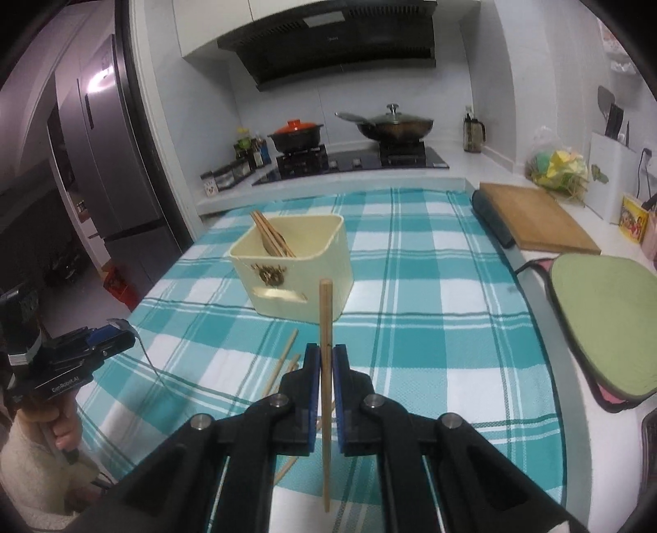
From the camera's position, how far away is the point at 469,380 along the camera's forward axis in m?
0.257

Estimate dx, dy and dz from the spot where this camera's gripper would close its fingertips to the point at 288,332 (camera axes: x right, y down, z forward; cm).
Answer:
(-5.7, 3.8, 25.3)

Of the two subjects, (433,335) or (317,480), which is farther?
(433,335)

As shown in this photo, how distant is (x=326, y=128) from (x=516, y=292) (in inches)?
46.92

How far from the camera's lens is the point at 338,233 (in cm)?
35.2

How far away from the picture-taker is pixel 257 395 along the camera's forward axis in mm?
303

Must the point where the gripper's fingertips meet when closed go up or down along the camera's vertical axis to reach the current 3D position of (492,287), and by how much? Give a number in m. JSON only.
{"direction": "up", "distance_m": 0.030}

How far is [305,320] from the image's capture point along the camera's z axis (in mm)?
389

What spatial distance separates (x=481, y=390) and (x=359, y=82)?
1.308m

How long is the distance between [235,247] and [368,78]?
1134mm

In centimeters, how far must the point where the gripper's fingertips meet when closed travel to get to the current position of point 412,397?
19.4

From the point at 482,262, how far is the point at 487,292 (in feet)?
0.296

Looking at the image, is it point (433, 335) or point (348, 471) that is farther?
point (433, 335)

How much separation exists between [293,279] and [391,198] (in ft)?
1.634

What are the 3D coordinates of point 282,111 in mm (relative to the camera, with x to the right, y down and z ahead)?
(-221, -917, 1104)

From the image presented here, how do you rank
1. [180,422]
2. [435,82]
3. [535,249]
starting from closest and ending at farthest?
[180,422], [535,249], [435,82]

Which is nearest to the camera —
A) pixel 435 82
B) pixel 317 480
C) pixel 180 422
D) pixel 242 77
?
pixel 317 480

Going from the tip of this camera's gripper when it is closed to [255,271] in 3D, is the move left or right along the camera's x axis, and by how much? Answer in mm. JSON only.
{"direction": "left", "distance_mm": 100}

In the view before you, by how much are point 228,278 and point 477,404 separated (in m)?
0.521

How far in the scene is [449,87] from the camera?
82.8 cm

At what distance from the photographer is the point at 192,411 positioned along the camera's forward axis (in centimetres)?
29.1

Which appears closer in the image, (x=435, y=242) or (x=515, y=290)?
(x=515, y=290)

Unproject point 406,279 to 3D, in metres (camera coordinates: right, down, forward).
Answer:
(0.142, -0.008, 0.423)

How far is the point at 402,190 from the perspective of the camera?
71.5 centimetres

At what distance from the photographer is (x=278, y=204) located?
82.2cm

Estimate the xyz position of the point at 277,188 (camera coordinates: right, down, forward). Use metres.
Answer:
(-0.162, -0.330, 0.822)

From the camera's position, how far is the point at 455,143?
1007 mm
